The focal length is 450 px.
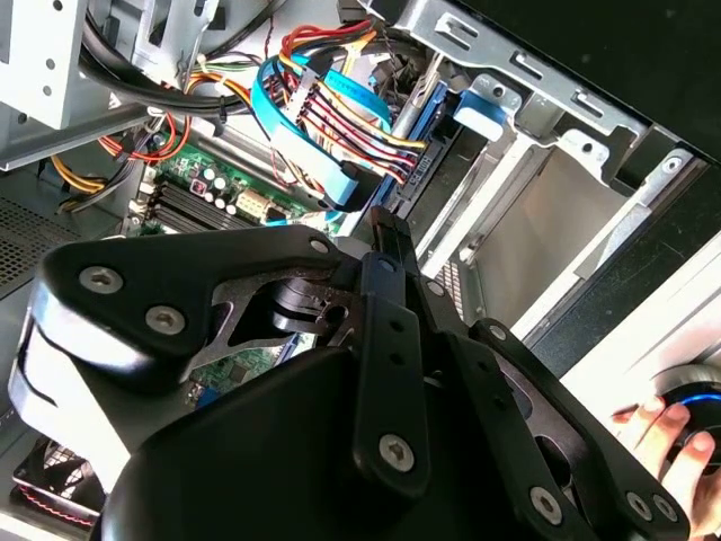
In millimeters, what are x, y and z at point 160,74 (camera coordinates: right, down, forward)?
(-115, -112, 256)

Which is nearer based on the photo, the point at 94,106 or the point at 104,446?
the point at 104,446

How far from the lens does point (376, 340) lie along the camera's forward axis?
8.5cm

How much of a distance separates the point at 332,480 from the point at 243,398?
1.9 centimetres

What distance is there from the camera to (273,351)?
406 millimetres

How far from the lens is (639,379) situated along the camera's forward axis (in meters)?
0.383

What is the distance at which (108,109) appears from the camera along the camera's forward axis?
0.847 ft

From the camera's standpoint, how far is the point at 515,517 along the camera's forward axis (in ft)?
0.208

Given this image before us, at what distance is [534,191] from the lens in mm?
291

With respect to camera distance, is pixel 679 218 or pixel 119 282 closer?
pixel 119 282

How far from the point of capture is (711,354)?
0.361 metres

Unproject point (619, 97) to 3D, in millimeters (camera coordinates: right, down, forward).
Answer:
(75, -49, 127)

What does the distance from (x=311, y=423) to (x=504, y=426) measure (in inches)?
1.38

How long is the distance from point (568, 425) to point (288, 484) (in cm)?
6.9

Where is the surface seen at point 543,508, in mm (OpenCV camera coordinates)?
(28, 36, 66)

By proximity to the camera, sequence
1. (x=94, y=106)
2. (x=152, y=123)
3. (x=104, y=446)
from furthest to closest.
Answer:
(x=152, y=123) > (x=94, y=106) > (x=104, y=446)

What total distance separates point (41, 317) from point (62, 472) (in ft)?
1.138

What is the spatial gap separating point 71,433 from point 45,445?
0.344 meters

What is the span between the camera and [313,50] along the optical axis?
0.569ft

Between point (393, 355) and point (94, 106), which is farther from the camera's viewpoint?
point (94, 106)

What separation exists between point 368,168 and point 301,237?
0.183 feet

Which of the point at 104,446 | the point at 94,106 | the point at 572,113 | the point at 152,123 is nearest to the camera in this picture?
the point at 104,446

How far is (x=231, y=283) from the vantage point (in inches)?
3.53
